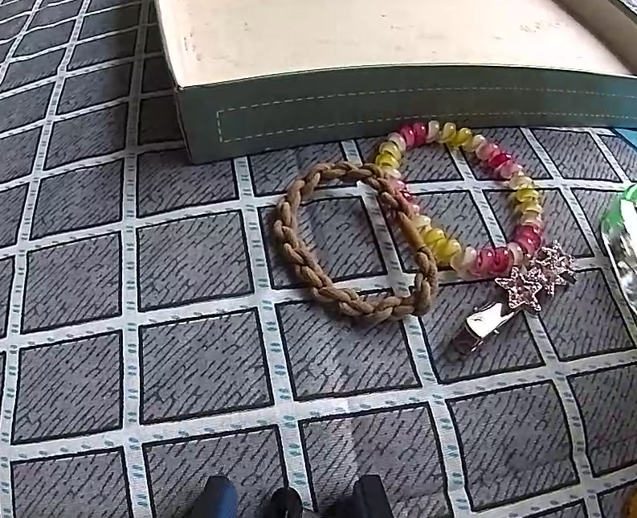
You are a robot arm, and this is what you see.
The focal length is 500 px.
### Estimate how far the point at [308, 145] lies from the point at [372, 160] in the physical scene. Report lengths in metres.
Just about 0.026 metres.

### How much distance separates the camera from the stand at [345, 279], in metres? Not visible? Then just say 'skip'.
skip

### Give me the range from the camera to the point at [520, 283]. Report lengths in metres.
0.153 metres or so.

